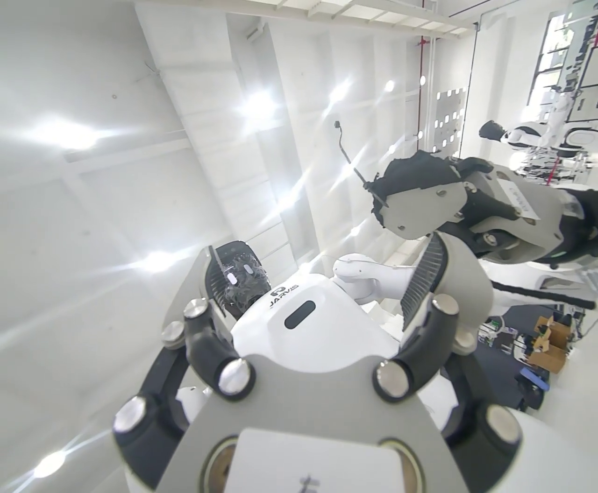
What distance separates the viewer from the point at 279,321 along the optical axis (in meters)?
0.375

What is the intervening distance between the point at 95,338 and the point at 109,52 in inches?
195.60

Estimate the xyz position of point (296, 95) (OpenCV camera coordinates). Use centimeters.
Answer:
(-46.3, -311.1, 479.6)

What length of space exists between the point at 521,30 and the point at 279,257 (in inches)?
301.47

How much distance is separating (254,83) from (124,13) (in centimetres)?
222.2

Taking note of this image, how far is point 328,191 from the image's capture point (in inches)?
220.41

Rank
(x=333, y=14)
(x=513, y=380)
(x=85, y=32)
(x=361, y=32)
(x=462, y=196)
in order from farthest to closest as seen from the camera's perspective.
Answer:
1. (x=361, y=32)
2. (x=333, y=14)
3. (x=513, y=380)
4. (x=85, y=32)
5. (x=462, y=196)

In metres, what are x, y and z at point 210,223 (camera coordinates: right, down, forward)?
(-2.463, -0.164, 4.822)

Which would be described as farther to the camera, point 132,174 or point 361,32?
point 361,32

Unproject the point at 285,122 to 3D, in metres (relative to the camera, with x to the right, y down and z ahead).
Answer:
(-0.752, -2.599, 4.994)

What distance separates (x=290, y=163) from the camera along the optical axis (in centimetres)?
526.6

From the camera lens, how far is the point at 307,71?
4791 millimetres

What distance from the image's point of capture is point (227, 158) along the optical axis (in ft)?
15.039

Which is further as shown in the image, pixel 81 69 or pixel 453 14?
pixel 453 14

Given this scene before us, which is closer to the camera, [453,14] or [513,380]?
[513,380]

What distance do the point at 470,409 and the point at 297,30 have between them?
622.2 centimetres

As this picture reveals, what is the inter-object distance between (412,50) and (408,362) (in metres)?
8.458

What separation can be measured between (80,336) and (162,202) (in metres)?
2.633

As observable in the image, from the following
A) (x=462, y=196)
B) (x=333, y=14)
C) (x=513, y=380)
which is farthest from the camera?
(x=333, y=14)

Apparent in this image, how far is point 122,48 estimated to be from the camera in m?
3.581

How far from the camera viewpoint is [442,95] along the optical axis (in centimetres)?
615.2

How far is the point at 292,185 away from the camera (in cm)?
549.7

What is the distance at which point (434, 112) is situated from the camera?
6400mm
